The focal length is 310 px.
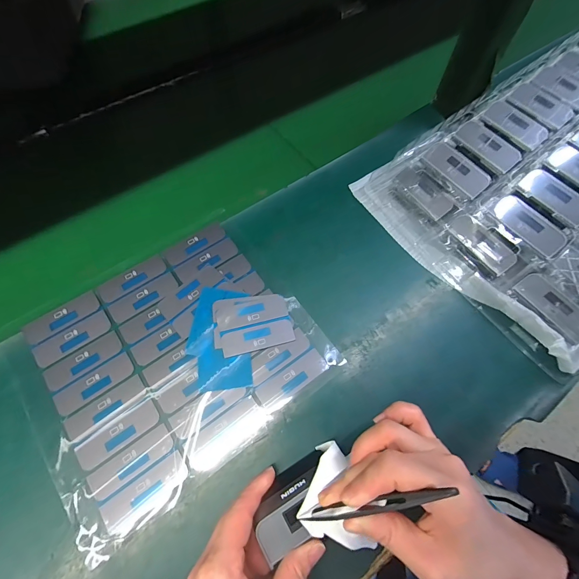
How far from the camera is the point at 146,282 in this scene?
1.085 ft

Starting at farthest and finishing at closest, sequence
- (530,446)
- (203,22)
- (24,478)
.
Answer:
(530,446)
(203,22)
(24,478)

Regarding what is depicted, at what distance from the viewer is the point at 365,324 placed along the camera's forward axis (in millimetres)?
321

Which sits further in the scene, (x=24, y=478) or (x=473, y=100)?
(x=473, y=100)

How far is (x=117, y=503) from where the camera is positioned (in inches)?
9.82

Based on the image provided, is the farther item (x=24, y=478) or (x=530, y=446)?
(x=530, y=446)

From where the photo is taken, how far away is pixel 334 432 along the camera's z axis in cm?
28.5

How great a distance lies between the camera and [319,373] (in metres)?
0.297

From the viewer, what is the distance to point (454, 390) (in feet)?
0.983

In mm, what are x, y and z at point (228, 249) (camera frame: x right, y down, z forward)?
(-69, -45, 349)

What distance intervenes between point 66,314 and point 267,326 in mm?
203

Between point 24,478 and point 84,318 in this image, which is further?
point 84,318

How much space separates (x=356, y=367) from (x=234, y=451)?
13.3cm

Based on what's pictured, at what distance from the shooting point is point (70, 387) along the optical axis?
11.27 inches

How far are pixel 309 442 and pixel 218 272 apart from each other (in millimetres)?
192

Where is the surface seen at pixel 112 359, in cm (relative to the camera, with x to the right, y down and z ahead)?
(-17.0, 6.7, 29.9)

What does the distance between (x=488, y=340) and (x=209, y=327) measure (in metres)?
0.284

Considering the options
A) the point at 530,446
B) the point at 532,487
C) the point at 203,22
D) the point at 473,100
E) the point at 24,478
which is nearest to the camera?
the point at 532,487

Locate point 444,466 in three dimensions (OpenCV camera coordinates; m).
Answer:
(0.093, 0.106, 0.187)

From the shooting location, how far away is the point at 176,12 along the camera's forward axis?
59.5cm

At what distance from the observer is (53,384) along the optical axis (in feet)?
0.940

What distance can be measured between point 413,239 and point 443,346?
0.412 ft

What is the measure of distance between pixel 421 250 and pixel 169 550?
1.205 ft
